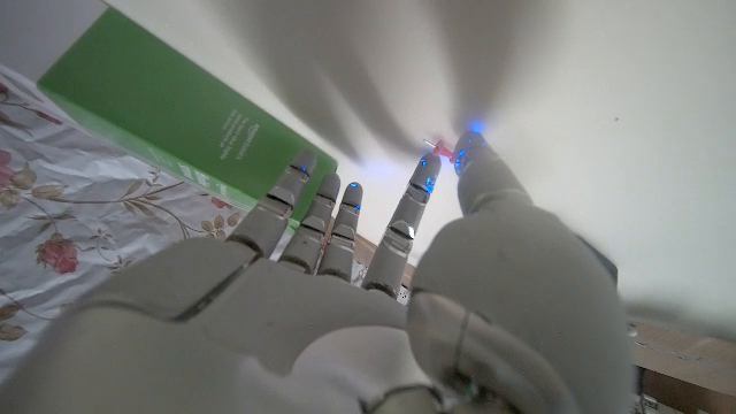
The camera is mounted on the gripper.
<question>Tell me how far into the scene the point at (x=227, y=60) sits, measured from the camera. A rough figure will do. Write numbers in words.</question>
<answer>sixteen centimetres</answer>
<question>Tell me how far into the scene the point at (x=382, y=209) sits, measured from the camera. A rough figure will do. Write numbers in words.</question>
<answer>twenty-seven centimetres</answer>
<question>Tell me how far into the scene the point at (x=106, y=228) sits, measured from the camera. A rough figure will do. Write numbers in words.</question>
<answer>thirty-six centimetres</answer>
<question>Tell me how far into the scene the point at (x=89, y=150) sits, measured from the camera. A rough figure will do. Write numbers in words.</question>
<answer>thirty-five centimetres</answer>
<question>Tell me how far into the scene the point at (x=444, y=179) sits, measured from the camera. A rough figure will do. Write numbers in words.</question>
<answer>eighteen centimetres</answer>
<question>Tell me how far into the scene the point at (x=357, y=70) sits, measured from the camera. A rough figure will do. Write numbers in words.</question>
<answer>thirteen centimetres</answer>
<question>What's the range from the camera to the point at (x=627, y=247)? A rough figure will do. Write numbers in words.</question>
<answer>seventeen centimetres</answer>
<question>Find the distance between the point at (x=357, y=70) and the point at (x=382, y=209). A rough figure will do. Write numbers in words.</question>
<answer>sixteen centimetres</answer>
